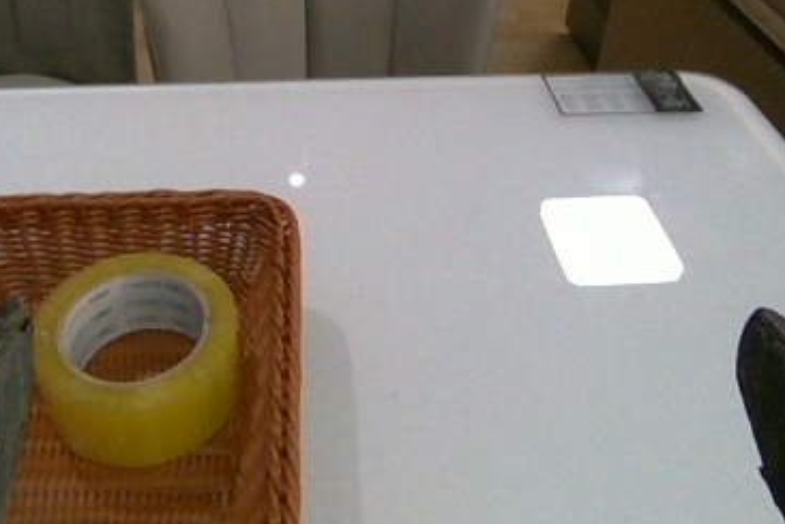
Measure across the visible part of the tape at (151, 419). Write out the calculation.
True size ~ 12.6 cm
Edge pixels: (137, 254), (137, 467)
Size in the image = 467 - 254 = 213 px
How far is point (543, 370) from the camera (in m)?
0.54
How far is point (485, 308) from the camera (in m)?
0.58
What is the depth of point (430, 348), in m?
0.55
